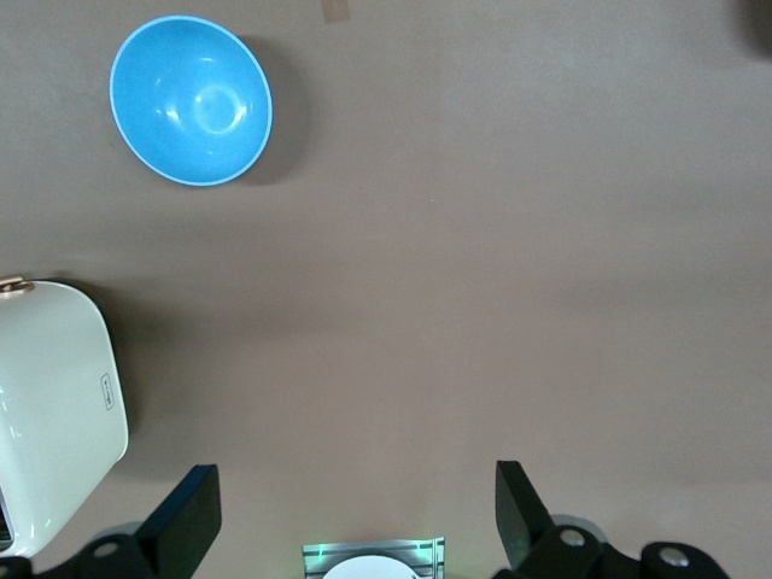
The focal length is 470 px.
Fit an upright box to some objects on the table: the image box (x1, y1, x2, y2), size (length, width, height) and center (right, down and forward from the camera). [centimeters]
- blue bowl: [110, 16, 273, 186], [13.5, 13.1, 5.2], [-16.9, -16.8, 42.7] cm

